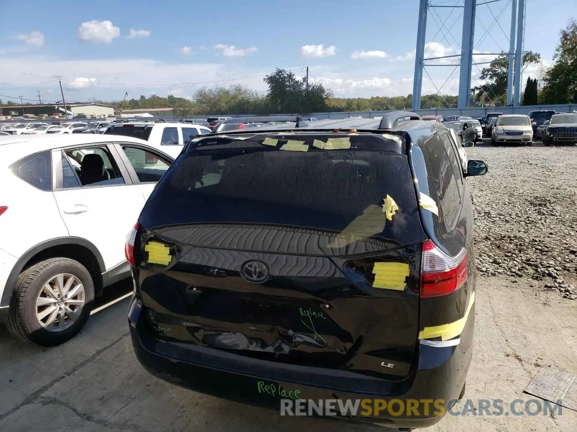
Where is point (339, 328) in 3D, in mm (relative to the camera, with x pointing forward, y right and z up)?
(2053, 248, -550)

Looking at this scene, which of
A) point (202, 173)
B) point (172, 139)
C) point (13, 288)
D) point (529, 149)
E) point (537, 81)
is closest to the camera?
point (202, 173)

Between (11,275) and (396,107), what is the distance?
71557 millimetres

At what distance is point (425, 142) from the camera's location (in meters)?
2.58

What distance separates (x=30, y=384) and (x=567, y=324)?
453cm

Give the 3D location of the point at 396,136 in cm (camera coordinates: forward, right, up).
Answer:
(225, 58, 43)

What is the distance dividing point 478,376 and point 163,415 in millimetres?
2258

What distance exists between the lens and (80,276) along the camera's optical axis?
12.6ft

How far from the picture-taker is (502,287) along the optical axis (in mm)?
4602

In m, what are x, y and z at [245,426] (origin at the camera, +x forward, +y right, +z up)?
(2.70, -0.27, -1.35)

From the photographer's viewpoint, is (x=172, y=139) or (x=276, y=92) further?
(x=276, y=92)

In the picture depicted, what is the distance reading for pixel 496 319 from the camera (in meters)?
3.93

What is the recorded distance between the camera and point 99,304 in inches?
179

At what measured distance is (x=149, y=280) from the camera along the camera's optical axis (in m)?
2.44

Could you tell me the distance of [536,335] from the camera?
3.63 meters

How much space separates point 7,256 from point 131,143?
1.99 m

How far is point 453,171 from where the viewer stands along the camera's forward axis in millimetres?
3344

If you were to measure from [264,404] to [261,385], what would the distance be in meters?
0.12

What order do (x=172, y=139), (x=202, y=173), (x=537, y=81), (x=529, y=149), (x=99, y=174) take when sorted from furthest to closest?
(x=537, y=81)
(x=529, y=149)
(x=172, y=139)
(x=99, y=174)
(x=202, y=173)

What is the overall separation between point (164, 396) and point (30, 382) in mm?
1118

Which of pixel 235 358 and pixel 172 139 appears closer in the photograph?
pixel 235 358

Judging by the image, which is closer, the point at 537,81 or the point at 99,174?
the point at 99,174

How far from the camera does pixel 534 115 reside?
3166cm
